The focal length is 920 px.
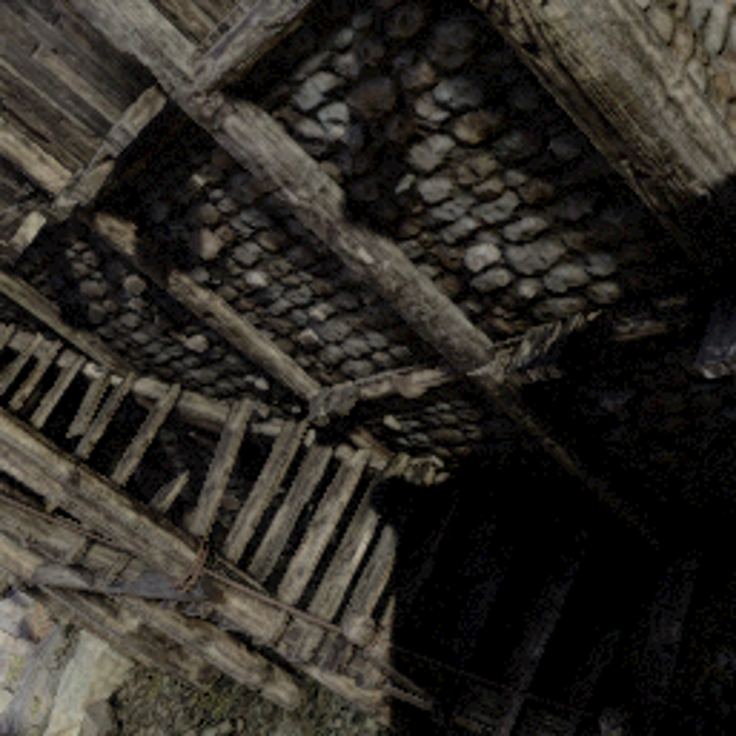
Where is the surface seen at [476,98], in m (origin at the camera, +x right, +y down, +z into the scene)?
(0.61, -1.48, 5.27)

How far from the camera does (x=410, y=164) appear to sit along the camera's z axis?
590 centimetres

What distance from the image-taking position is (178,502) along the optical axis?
14577 mm

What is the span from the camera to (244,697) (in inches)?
482

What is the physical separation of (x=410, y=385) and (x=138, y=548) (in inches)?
108

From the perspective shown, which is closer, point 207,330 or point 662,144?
point 662,144

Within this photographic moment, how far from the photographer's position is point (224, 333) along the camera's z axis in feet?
28.6

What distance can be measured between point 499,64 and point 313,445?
17.7 ft

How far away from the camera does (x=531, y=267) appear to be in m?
6.14

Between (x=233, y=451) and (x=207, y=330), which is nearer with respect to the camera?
(x=207, y=330)

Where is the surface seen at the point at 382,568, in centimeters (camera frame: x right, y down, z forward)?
(14, 194, 856)

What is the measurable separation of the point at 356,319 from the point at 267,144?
1871 mm

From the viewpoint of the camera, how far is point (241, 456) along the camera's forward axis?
11.2 meters

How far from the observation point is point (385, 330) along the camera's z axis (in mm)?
7574

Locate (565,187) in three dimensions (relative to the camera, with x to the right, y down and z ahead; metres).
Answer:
(1.17, -1.03, 5.48)

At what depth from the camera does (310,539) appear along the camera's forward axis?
29.5 feet

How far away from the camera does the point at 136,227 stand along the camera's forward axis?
813 centimetres

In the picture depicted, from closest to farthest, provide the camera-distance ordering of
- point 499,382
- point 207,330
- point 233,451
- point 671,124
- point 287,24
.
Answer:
point 671,124 < point 287,24 < point 499,382 < point 207,330 < point 233,451

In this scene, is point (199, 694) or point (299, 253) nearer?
point (299, 253)

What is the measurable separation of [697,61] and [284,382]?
501 centimetres

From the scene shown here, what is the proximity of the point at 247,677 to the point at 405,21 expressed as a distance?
27.0 feet

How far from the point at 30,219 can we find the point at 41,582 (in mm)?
5231

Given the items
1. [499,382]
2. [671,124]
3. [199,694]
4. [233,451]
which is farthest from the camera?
[199,694]
